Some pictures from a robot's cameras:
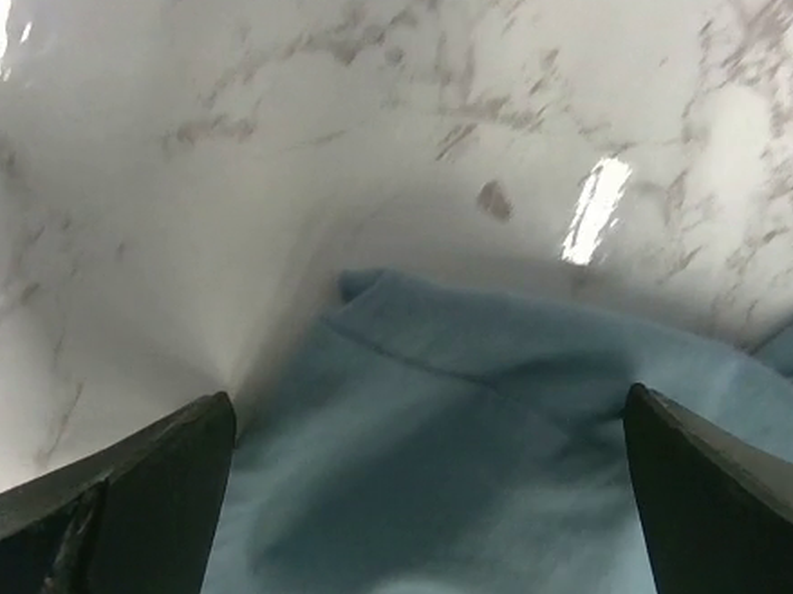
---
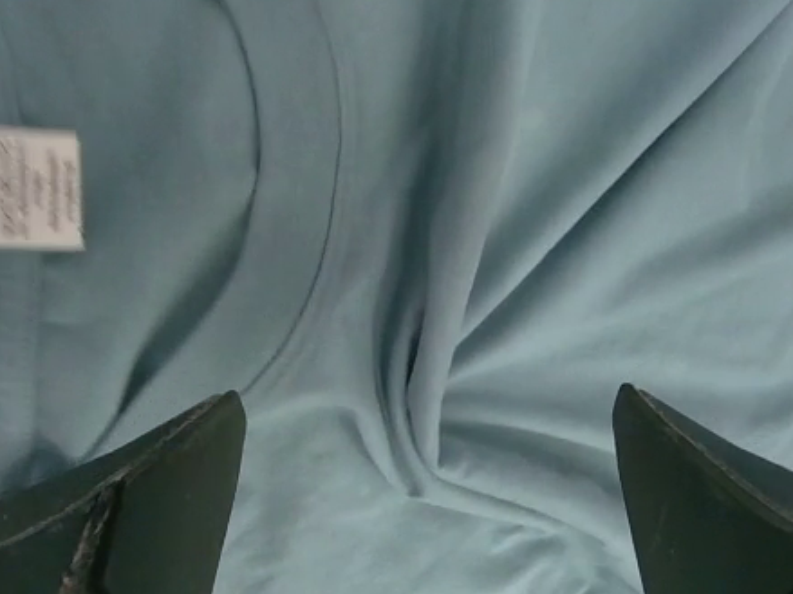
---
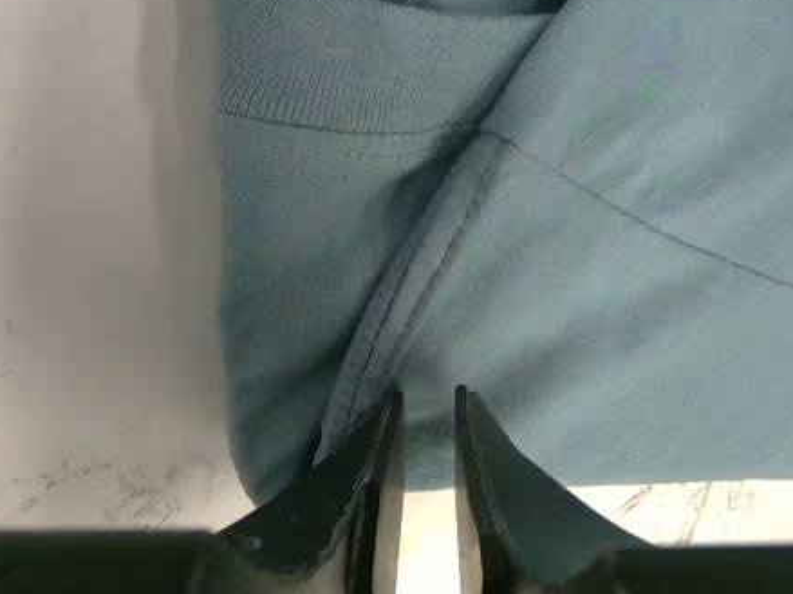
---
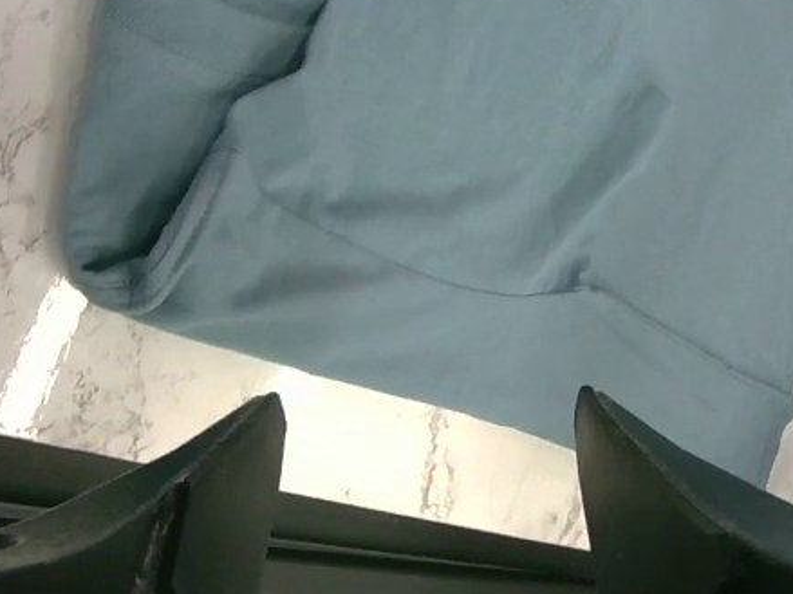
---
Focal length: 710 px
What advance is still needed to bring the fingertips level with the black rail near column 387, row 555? 5.6 centimeters in the pointing direction.
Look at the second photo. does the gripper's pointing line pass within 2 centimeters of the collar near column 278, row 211 Nope
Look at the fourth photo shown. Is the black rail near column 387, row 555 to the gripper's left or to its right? For the black rail near column 387, row 555, it's left.
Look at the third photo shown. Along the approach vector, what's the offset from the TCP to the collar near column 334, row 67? The collar near column 334, row 67: 2.8 centimeters.
